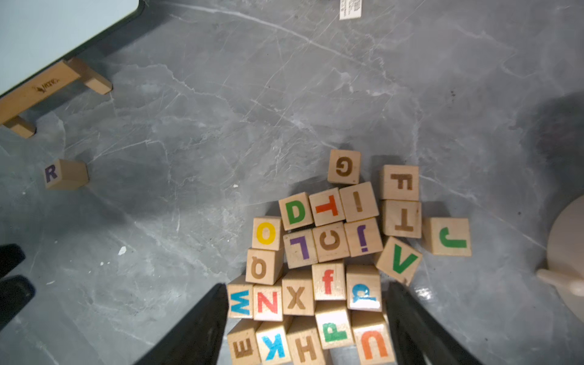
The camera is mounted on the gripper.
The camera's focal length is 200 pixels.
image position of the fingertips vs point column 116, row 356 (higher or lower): Higher.
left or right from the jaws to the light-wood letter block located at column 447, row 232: Right.
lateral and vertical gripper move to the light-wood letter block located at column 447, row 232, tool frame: Right by 123 mm / down by 26 mm.
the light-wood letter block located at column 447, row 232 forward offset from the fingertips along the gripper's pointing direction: 72 mm.
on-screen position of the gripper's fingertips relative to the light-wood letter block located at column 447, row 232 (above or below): Below.
